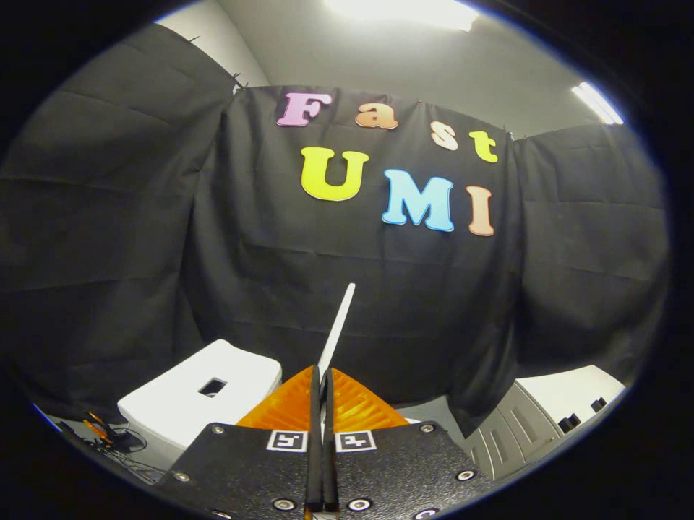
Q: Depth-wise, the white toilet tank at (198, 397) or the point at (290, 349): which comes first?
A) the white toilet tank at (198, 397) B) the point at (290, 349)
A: A)
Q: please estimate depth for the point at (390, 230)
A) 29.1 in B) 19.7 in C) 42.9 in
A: C)
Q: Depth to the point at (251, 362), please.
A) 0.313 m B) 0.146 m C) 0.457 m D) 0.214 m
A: C)
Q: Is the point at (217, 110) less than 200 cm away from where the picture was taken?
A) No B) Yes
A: B)
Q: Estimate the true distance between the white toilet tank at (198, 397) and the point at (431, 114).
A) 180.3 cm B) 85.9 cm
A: A)
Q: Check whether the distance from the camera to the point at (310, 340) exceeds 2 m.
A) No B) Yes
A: A)
